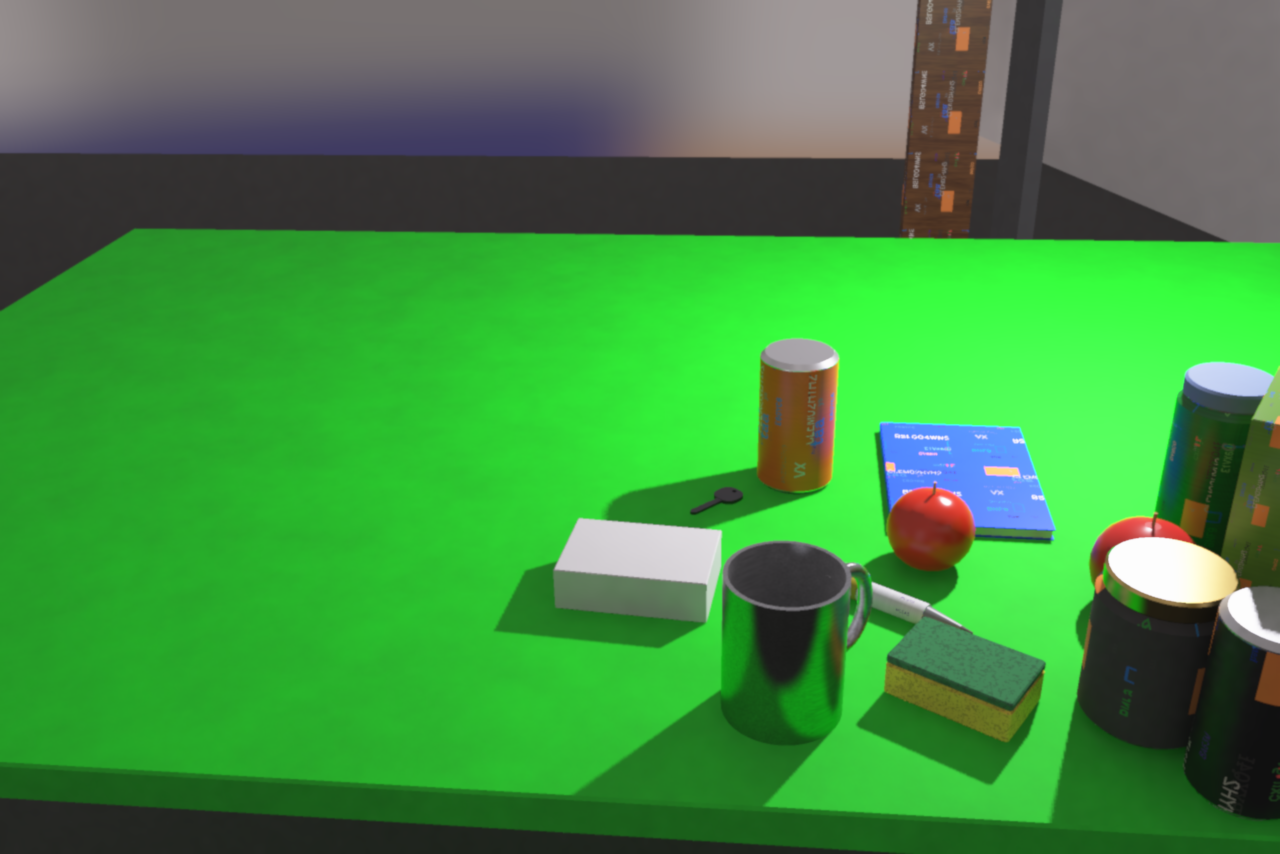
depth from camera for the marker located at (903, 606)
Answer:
Approximately 874 mm.
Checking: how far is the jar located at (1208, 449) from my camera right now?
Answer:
896 mm.
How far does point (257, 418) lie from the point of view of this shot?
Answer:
1212 mm.
